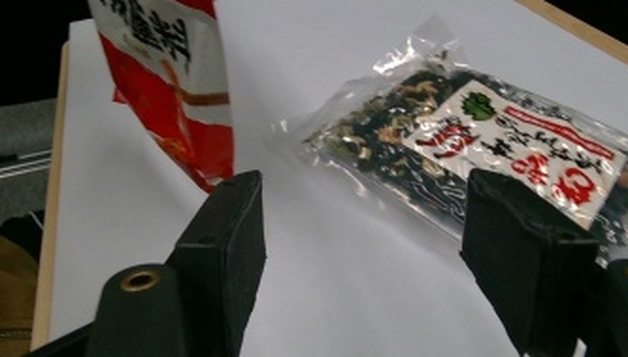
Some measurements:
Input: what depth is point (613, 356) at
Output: 2.4 inches
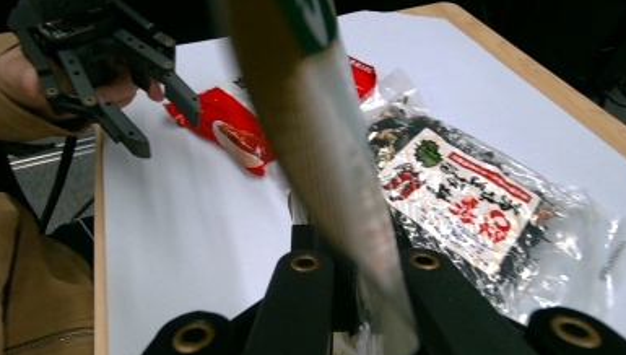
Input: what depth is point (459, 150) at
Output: 13.4 inches
